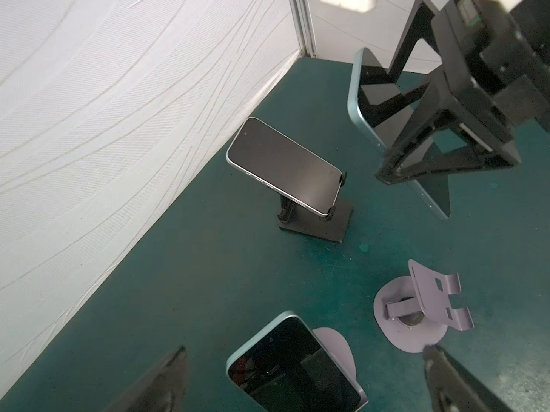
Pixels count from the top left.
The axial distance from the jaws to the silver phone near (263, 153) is 25.8 cm.
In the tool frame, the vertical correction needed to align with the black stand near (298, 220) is 10.6 cm down.
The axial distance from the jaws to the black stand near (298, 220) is 31.1 cm.
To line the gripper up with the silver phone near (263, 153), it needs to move 4.8 cm left.
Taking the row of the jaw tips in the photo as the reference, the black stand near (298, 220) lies above it.
